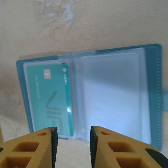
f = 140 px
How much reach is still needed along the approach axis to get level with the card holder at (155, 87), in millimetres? about 46 millimetres
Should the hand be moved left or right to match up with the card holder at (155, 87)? right
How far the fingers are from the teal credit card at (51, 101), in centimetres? about 7.5 centimetres
